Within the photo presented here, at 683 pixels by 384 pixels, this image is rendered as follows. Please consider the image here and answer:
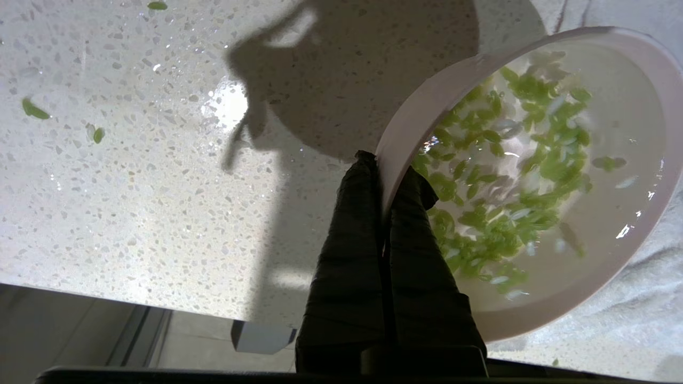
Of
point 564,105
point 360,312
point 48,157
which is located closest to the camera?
point 360,312

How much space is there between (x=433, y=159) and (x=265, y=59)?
0.107 metres

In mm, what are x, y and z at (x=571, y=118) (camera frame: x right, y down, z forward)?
(94, -33, 142)

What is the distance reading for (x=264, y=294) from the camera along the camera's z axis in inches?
10.09

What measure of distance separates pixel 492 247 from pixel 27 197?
249 mm

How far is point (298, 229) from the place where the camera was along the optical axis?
239 millimetres

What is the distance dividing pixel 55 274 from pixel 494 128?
0.867 feet

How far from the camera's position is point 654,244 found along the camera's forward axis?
30.2 cm

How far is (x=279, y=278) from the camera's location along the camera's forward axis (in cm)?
25.3

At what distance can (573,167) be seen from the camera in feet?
0.498

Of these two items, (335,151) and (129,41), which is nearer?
(129,41)

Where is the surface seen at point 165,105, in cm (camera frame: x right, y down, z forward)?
(-9.6, -5.0, 18.7)

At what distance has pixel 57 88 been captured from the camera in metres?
0.173

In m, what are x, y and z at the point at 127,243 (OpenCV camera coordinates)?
(-0.135, 0.029, 0.216)

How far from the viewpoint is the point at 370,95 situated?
0.209 metres

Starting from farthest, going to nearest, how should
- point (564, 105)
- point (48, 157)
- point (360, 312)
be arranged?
point (48, 157)
point (564, 105)
point (360, 312)

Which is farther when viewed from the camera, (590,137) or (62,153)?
(62,153)

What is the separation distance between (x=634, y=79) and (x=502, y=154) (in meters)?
0.052

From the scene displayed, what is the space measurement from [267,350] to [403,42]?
1.055 m

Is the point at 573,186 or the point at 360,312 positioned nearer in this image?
the point at 360,312

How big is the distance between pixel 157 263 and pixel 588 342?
0.403 metres

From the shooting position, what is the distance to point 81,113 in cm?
18.0

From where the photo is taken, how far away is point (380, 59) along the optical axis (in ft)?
0.660
